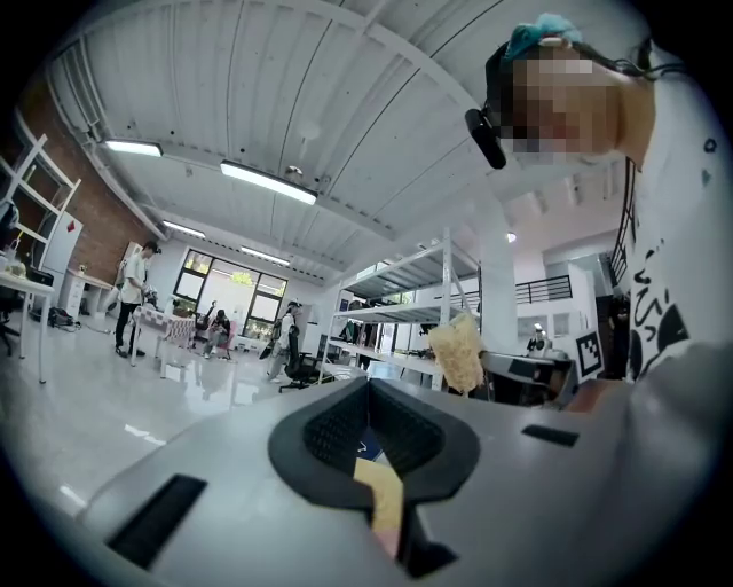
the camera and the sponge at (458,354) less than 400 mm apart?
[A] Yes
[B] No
A
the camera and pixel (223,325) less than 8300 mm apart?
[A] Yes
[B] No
A
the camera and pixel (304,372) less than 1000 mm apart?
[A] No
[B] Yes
A
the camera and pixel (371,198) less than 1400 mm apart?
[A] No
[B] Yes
A
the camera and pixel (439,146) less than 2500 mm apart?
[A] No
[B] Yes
B
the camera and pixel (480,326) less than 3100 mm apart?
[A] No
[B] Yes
B
